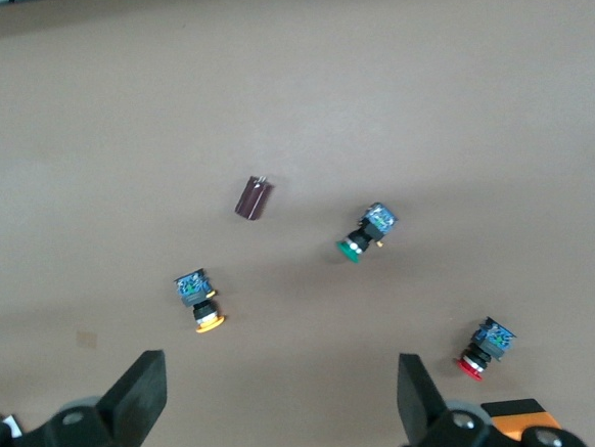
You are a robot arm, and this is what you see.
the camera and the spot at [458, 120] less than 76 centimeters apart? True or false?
True.

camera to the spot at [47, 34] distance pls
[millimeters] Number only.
518

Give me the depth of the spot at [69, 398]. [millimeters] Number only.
592

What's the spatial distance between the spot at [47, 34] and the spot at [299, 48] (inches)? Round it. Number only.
13

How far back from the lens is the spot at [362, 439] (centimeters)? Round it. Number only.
57

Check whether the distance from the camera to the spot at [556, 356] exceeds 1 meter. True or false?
False.

